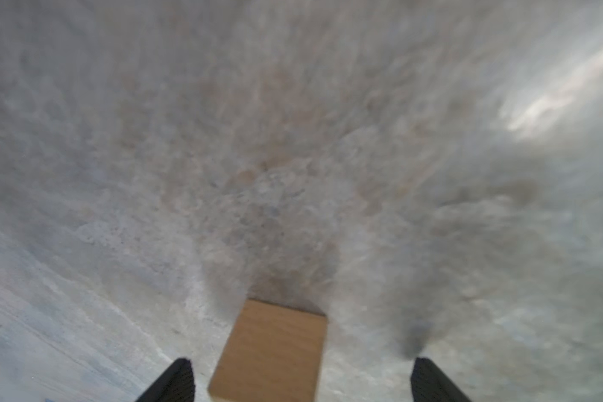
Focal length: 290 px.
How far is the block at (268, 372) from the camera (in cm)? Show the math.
Physical span ~ 3.0 cm
Edge pixels: (218, 361), (317, 384)
Apparent span = sqrt((317 - 218)**2 + (384 - 361)**2) = 102 px
Depth = focal length * physical span / apparent span = 290 * 3.0 / 102 = 8.5 cm
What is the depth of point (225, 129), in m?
0.062
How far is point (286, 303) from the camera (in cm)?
9.8
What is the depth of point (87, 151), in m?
0.076
